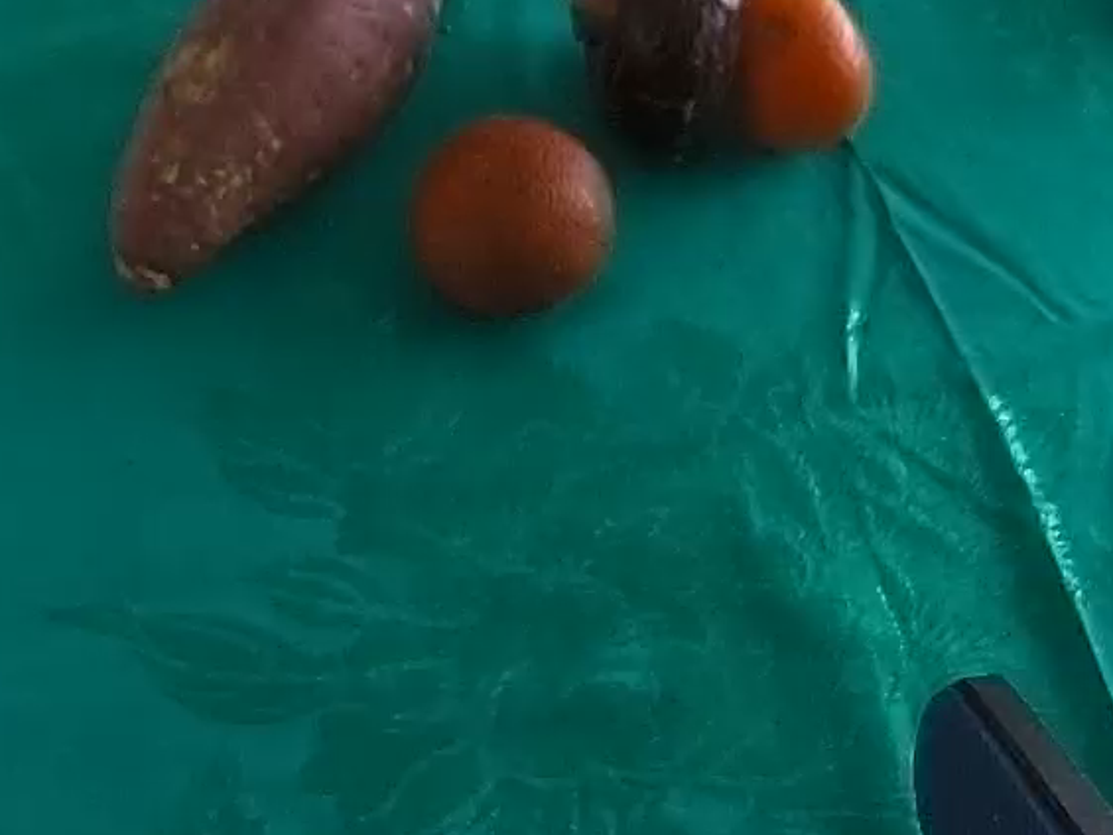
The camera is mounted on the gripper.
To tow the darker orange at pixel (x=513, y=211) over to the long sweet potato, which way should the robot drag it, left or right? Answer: left
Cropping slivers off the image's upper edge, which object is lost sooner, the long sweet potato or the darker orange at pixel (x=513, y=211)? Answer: the long sweet potato
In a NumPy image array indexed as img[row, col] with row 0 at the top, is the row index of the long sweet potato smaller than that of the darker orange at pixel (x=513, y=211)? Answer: yes
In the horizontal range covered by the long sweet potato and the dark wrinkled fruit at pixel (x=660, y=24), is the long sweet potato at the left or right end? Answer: left
